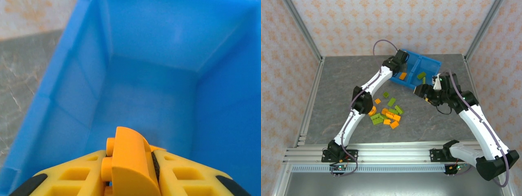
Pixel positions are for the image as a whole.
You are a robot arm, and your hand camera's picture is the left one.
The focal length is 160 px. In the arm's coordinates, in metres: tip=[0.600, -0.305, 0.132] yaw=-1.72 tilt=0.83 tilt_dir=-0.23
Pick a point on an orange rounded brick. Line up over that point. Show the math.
Orange rounded brick: pixel (127, 144)
Spot straight below the gripper: (130, 157)
Error right in the picture ≈ -0.003 m
Error up in the picture ≈ 0.006 m
Picture right, in the arm's axes = (cos(yaw), sin(yaw)) = (cos(-1.72), sin(-1.72)) = (-0.149, -0.989)
Picture up, in the arm's axes = (-sin(yaw), cos(yaw)) = (0.989, -0.149)
Move = error right × picture right + error up × picture up = -0.003 × (-0.149, -0.989) + 0.006 × (0.989, -0.149) = (0.006, 0.002) m
Target = tip + move = (0.600, -0.305) + (0.006, 0.002) = (0.606, -0.303) m
Length of the move = √(0.006² + 0.002²) = 0.006 m
Lined up to begin with (within 0.02 m)? 0.006 < 0.02, so yes
